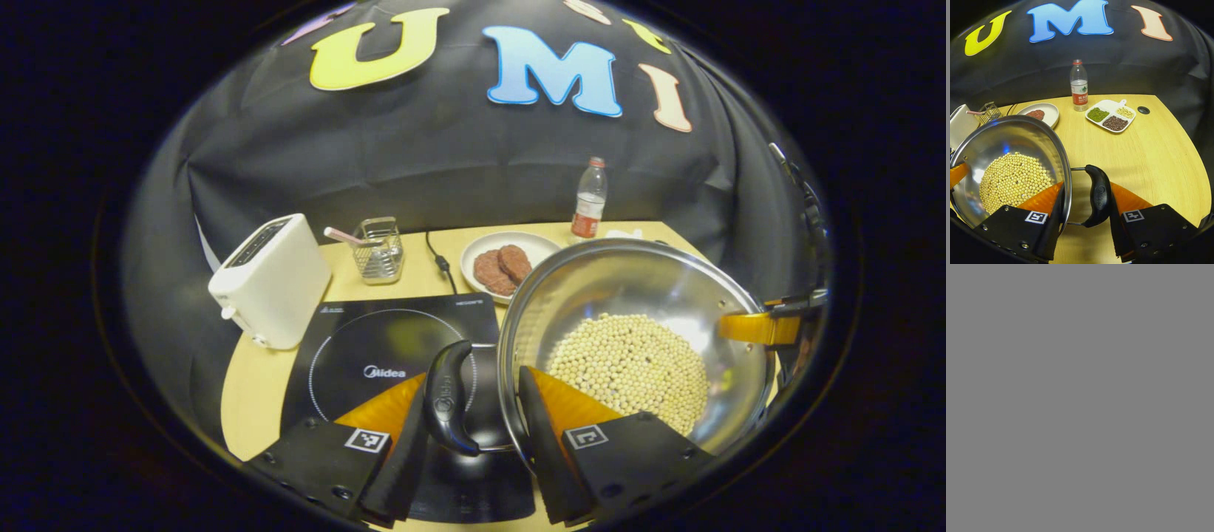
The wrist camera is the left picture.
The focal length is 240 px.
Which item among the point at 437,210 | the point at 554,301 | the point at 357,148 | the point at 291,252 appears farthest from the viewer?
the point at 437,210

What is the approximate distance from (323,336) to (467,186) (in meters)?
0.462

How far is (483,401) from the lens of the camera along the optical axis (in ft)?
0.675

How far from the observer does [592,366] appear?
0.179m

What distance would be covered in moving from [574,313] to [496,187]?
428mm

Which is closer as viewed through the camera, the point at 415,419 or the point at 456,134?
the point at 415,419

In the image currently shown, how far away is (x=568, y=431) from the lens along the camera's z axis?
6.5cm

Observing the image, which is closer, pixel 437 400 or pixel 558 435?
pixel 558 435

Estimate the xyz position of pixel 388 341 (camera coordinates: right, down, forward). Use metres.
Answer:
(-0.108, 0.106, 0.278)

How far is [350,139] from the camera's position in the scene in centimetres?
39.7

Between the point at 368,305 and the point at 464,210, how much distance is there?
362 mm

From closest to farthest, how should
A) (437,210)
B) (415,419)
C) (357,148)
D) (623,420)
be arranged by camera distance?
1. (623,420)
2. (415,419)
3. (357,148)
4. (437,210)

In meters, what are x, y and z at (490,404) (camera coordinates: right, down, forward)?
(0.018, 0.154, 0.202)

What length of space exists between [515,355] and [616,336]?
0.128 m

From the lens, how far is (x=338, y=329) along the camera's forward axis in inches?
11.60

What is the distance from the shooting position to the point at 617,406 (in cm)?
14.2

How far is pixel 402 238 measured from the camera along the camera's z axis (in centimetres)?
58.1

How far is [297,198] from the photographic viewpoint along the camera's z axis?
456 mm

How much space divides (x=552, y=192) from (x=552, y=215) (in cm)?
7.9

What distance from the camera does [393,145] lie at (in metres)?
0.434

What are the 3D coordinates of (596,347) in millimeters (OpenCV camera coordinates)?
(118, 85, 193)

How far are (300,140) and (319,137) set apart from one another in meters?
0.053

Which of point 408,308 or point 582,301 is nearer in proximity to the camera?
point 582,301
